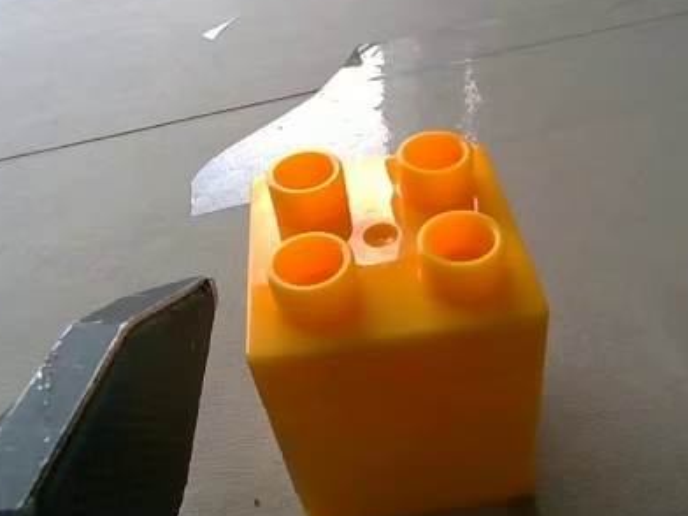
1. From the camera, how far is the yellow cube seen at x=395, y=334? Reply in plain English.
Measured from the camera, the yellow cube seen at x=395, y=334 is 7.4 cm away.
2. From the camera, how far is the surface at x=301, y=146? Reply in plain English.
Measured from the camera, the surface at x=301, y=146 is 17.2 cm away.
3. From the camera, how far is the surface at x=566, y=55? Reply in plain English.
Measured from the camera, the surface at x=566, y=55 is 18.8 cm away.
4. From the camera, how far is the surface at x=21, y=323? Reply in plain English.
Measured from the camera, the surface at x=21, y=323 is 13.7 cm away.
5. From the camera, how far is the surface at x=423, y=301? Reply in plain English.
Measured from the camera, the surface at x=423, y=301 is 7.7 cm away.
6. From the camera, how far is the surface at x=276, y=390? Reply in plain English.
Measured from the camera, the surface at x=276, y=390 is 7.8 cm away.
